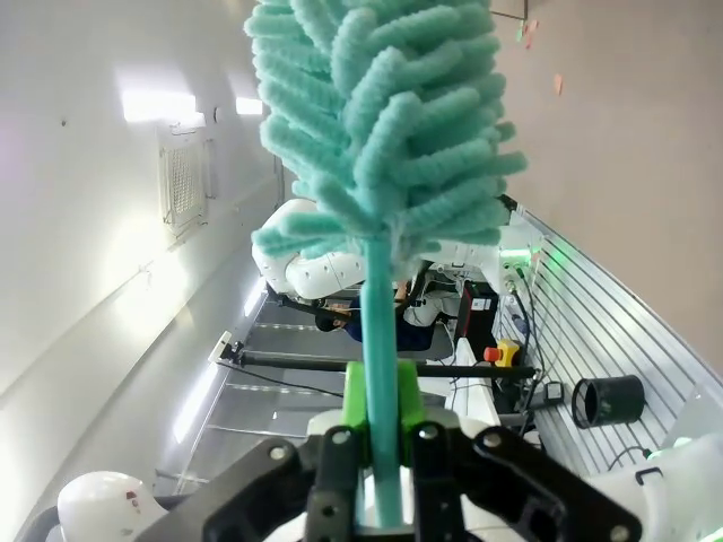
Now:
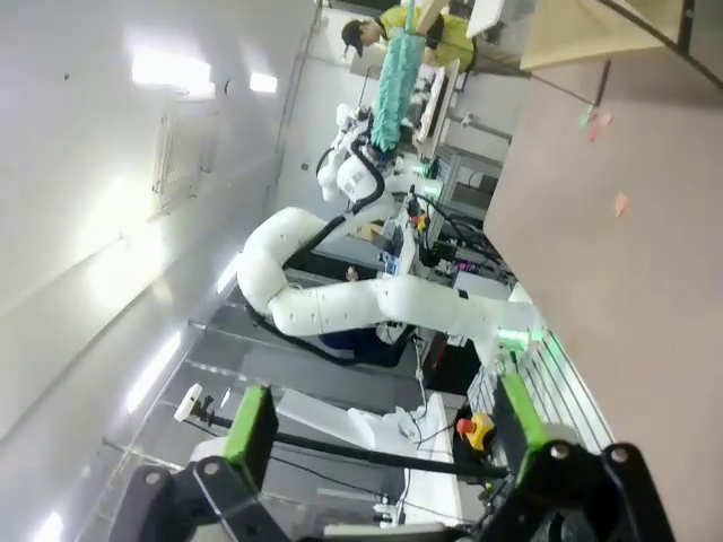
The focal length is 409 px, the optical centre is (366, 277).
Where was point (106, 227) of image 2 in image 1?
[126, 261]
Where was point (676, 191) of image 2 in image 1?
[594, 49]
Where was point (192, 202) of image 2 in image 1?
[204, 229]
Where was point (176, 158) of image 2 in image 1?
[181, 189]
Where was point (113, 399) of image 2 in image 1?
[160, 429]
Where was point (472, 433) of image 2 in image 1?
[500, 359]
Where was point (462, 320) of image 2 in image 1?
[464, 247]
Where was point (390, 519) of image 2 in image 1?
hidden
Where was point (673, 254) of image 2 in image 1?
[605, 95]
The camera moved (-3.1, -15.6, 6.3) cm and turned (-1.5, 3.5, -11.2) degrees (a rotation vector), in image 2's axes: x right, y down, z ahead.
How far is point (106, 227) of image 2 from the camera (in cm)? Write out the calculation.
Same point in image 1: (126, 261)
Lens distortion: too large to triangulate
Depth by eye ≈ 203.0 cm
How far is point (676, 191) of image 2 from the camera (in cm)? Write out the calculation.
Same point in image 1: (594, 49)
Lens distortion: too large to triangulate
Depth by eye ≈ 38.2 cm
